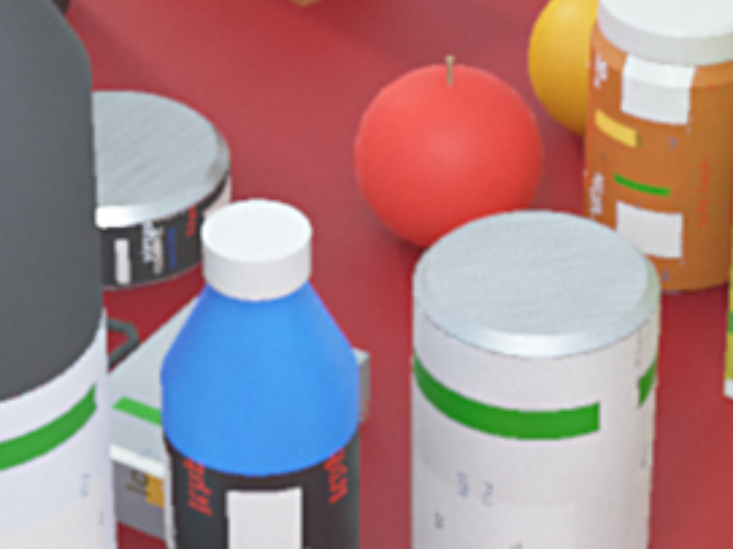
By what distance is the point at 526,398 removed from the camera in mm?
1065

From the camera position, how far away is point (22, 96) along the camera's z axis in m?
0.917

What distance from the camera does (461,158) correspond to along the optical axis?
1249 millimetres

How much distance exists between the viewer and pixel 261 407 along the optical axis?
1.019 m

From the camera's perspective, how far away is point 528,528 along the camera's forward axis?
3.585 feet

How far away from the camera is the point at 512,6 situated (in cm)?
142.9

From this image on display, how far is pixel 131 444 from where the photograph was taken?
1.152 meters
